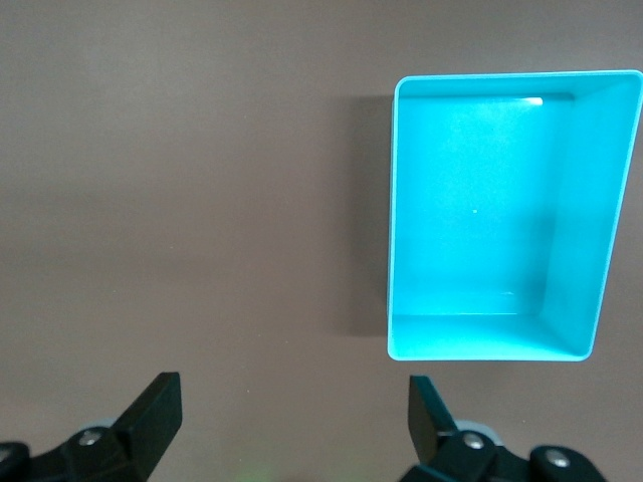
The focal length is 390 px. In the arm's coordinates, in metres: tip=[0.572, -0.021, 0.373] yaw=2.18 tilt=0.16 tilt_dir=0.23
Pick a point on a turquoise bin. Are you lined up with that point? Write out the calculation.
Turquoise bin: at (509, 165)
Spot straight below the gripper: (329, 215)
Error right in the image ≈ 0.231 m
Error up in the image ≈ 0.067 m
Image right, in the arm's axes = (cos(yaw), sin(yaw)) = (cos(2.18), sin(2.18)) = (-0.572, 0.820)
Image up, in the arm's axes = (-sin(yaw), cos(yaw)) = (-0.820, -0.572)
Move = error right · image right + error up · image up = 0.231 · (-0.572, 0.820) + 0.067 · (-0.820, -0.572) = (-0.187, 0.151) m
Target = tip + move = (0.572, -0.021) + (-0.187, 0.151) = (0.385, 0.130) m
Distance to move = √((-0.187)² + 0.151²) = 0.240 m
Lined up (within 0.02 m)? 0.240 ≥ 0.02, so no
